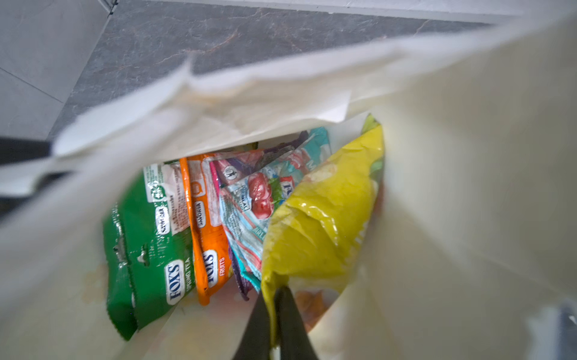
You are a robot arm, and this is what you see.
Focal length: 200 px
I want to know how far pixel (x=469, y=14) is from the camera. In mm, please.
Looks like 332mm.
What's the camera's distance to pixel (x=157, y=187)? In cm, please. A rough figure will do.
About 16cm.
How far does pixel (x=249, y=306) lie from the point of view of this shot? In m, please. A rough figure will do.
0.20m or so.
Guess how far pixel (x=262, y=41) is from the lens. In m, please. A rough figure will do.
0.39m.
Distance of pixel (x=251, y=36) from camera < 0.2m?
no
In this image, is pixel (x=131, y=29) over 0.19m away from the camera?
yes
